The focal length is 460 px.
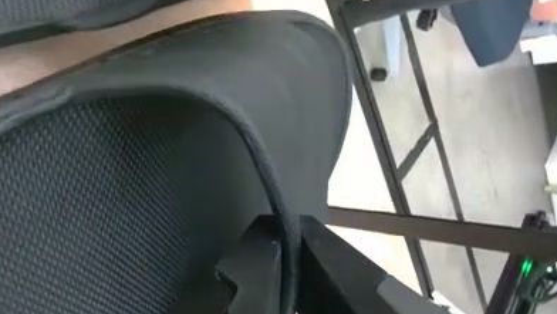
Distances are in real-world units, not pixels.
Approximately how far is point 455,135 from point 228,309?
230.4cm

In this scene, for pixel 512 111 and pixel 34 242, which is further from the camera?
pixel 512 111

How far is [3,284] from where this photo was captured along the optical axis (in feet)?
0.354

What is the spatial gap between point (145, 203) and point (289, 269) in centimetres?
5.4

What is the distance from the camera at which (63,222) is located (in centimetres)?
11.5

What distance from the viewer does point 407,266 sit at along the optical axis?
0.413 metres

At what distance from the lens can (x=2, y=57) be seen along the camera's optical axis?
14.3 cm

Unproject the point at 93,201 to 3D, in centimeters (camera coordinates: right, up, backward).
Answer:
(-5.0, -1.2, -11.9)

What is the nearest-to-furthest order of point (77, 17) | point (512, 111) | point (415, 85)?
point (77, 17) → point (415, 85) → point (512, 111)

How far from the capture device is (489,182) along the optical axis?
99.11 inches

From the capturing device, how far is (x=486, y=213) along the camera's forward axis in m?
2.486

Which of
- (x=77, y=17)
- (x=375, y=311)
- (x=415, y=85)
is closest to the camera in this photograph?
(x=375, y=311)

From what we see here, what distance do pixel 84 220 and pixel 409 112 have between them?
6.170ft

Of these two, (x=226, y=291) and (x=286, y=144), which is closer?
(x=226, y=291)

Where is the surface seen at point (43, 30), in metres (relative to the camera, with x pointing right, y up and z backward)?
(-0.068, 0.037, -0.127)

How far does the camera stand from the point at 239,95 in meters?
0.093

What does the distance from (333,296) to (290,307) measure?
0.027 meters

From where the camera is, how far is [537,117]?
3117 mm

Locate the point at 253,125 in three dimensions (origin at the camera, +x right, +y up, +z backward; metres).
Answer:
(-0.005, 0.006, -0.089)

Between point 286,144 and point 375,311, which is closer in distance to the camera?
point 375,311

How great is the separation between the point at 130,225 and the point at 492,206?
2708 mm

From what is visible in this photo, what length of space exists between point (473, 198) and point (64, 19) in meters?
2.486

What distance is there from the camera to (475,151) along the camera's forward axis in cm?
237.7
